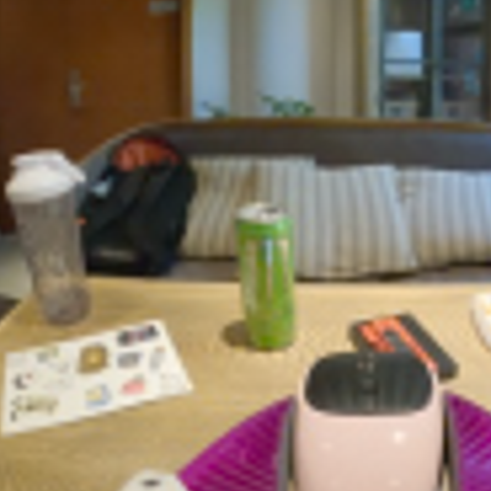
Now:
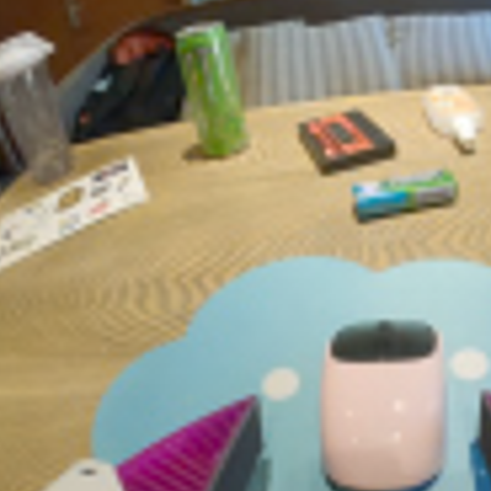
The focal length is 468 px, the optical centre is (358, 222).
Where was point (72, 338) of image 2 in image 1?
out of view
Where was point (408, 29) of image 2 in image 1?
[418, 184]
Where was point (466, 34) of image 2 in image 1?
[477, 196]
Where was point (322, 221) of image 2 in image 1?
hidden
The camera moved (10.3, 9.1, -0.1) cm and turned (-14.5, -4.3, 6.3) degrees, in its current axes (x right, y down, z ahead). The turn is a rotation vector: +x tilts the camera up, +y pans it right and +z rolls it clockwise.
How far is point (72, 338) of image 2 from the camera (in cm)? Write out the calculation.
Same point in image 1: out of view, so can't triangulate
Depth ≈ 29.0 cm
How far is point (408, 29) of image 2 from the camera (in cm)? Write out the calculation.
Same point in image 1: (418, 184)
Lens distortion: too large to triangulate
Depth ≈ 129.6 cm
